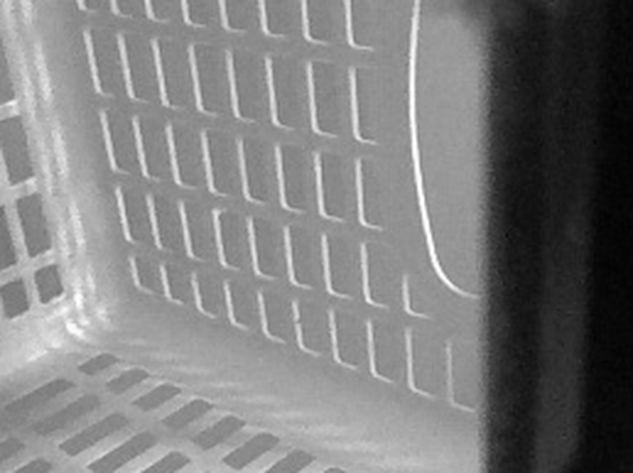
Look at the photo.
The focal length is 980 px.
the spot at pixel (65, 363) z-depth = 37 centimetres
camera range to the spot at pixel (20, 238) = 37 centimetres
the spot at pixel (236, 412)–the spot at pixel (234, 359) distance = 3 centimetres
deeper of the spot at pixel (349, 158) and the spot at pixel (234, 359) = the spot at pixel (234, 359)
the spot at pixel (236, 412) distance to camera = 34 centimetres
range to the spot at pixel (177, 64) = 34 centimetres
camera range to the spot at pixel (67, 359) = 38 centimetres
